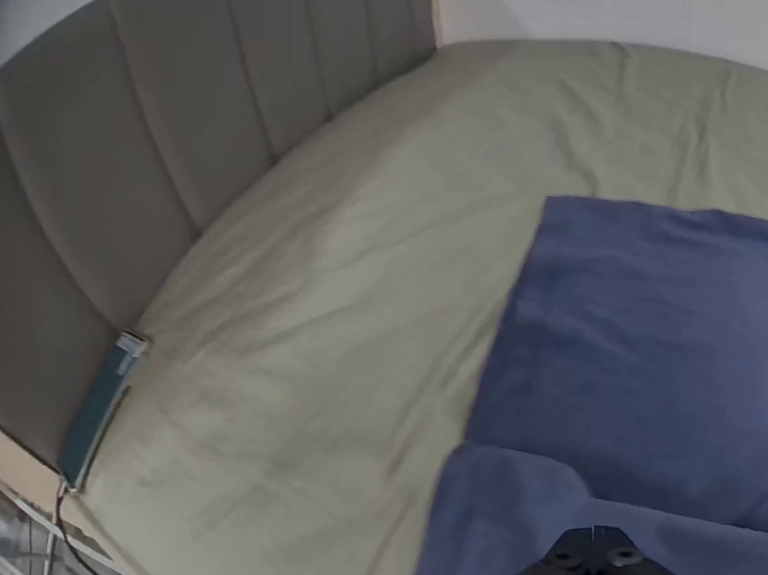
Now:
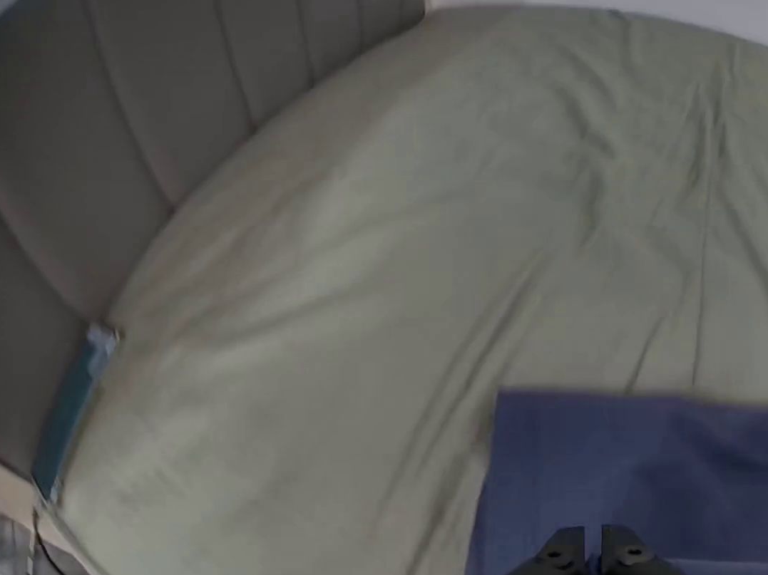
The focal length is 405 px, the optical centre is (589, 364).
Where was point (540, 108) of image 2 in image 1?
[533, 140]
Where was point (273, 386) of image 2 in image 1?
[283, 386]
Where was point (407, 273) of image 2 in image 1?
[405, 290]
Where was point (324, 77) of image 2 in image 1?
[338, 112]
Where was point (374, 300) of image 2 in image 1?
[374, 313]
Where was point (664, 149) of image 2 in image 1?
[648, 173]
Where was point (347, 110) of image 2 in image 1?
[359, 144]
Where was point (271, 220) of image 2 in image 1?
[287, 243]
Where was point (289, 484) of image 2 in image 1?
[291, 469]
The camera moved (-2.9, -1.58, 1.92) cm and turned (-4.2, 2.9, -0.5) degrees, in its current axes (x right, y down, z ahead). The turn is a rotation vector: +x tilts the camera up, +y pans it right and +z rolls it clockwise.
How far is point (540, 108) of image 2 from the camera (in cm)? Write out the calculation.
In image 1: (533, 140)
Lens distortion: too large to triangulate
Depth by eye ≈ 36.7 cm
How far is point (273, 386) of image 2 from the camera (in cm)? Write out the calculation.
In image 1: (283, 386)
Lens distortion: too large to triangulate
Depth by eye ≈ 18.8 cm
